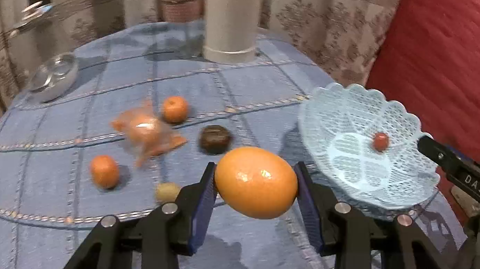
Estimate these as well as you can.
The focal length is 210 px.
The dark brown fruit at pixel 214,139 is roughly 4 centimeters across.
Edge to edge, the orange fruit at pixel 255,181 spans 4 centimeters.
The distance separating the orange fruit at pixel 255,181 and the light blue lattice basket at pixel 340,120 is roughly 26 centimeters.
